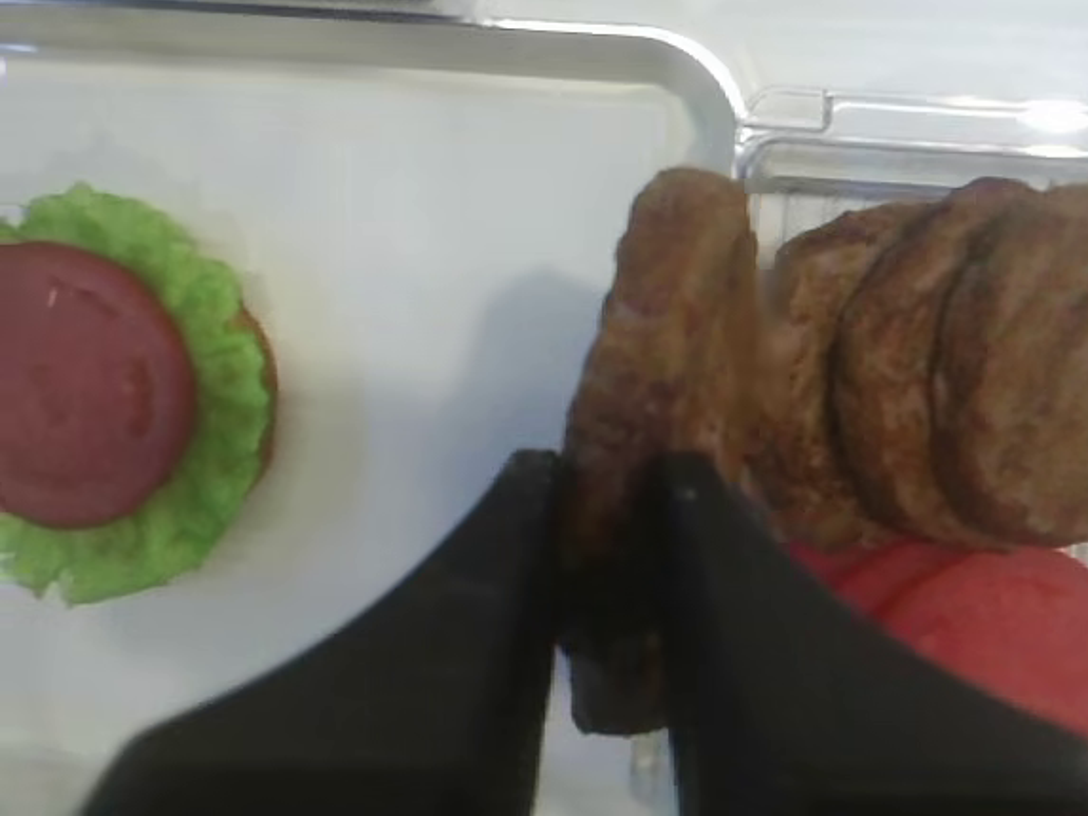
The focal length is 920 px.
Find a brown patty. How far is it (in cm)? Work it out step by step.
Position in the image: (1073, 384)
Edge pixels: (1074, 186), (1074, 541)
Apparent size = 541 − 186 = 355 px
Physical size ≈ 8.8 cm
Depth = focal length × physical size ÷ apparent size = 920 × 8.8 ÷ 355 = 22.8 cm
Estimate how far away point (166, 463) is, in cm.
26.7
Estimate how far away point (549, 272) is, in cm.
27.7
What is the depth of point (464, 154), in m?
0.276
